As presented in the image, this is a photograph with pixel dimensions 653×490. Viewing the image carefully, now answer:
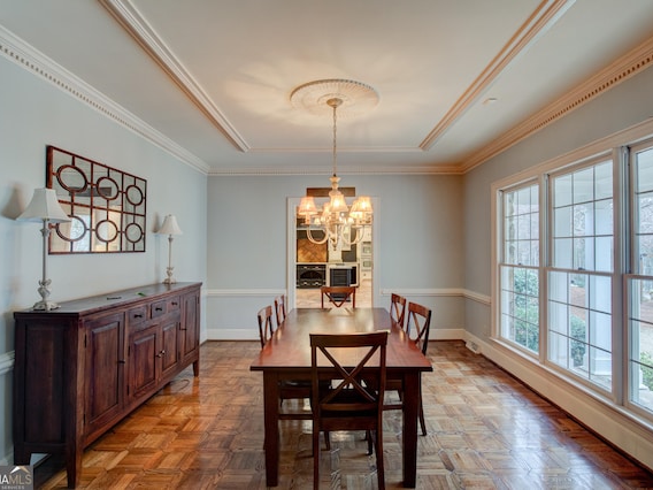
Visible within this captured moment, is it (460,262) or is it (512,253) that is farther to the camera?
(460,262)

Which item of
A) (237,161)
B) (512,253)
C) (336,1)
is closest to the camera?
(336,1)

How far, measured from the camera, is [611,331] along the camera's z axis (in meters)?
2.54

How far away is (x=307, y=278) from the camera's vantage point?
1202cm

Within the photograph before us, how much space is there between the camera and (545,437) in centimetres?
258

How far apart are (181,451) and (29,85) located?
2.64 meters

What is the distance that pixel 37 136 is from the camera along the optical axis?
2338 millimetres

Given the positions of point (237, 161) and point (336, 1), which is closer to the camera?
point (336, 1)

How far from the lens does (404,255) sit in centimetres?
529

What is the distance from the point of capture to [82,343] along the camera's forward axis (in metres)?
2.13

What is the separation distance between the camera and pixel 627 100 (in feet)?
7.63

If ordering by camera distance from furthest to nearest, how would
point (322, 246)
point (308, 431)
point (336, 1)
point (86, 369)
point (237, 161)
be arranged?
point (322, 246), point (237, 161), point (308, 431), point (86, 369), point (336, 1)

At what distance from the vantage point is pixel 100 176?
2938 mm

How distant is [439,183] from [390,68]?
307 centimetres

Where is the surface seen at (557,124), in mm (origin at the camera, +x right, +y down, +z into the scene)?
(2025, -1057, 3053)

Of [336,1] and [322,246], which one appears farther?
[322,246]

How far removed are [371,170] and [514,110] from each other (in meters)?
2.31

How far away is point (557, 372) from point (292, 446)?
2.41 metres

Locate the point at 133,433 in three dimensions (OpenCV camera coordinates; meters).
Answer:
(-1.49, 1.45, 2.69)

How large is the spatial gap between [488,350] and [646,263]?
2423mm

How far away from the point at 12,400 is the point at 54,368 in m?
0.33

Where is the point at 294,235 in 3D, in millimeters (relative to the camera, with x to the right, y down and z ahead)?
(-482, -151, 5310)

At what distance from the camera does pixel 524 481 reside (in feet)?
6.94
